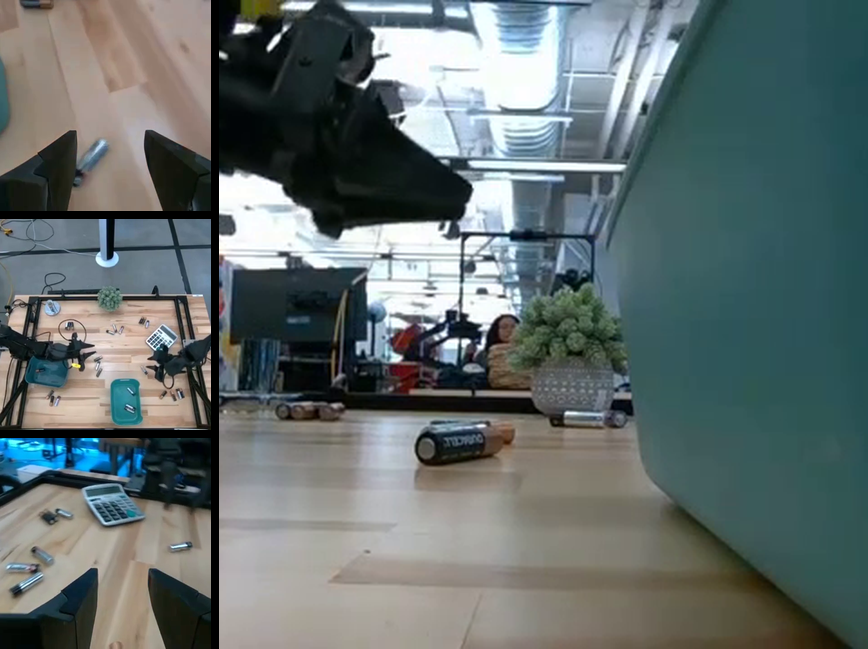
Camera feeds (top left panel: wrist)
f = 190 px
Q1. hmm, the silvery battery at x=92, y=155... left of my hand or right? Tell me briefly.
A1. Confirmed: left.

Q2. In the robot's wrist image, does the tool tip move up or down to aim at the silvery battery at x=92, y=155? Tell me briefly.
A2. Go down.

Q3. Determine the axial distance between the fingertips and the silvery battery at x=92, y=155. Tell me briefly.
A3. I'd say 51 millimetres.

